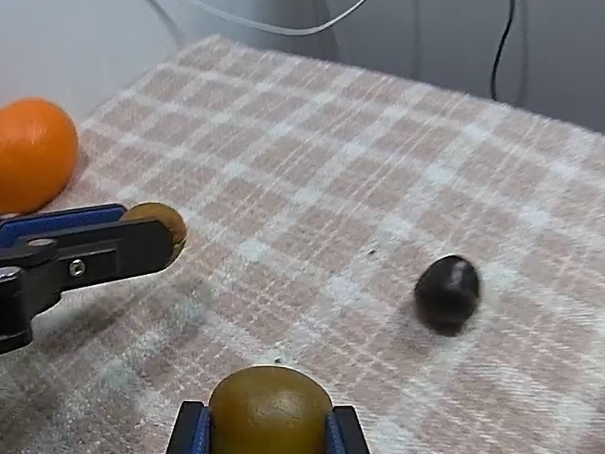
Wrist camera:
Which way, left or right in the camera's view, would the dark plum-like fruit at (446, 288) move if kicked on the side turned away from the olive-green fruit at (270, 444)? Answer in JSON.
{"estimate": "left"}
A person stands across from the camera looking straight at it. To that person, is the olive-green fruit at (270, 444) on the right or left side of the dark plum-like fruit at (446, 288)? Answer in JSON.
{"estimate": "right"}
